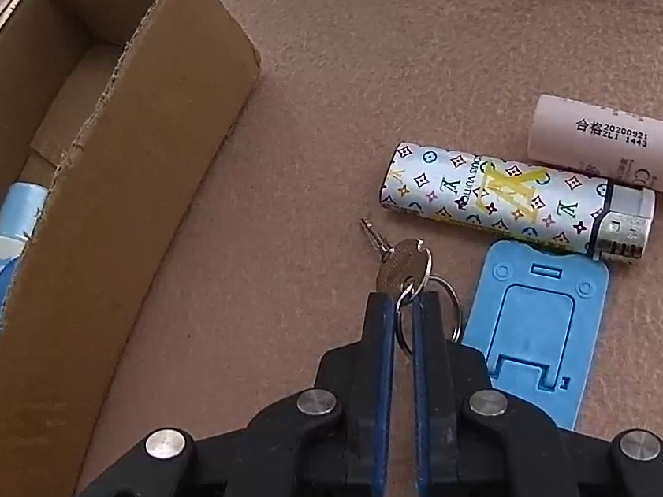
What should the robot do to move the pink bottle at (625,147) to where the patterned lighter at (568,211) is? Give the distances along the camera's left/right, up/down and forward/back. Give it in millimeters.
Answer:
left by 16 mm, down by 18 mm and forward by 5 mm
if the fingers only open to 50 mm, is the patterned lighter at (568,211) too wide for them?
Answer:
no
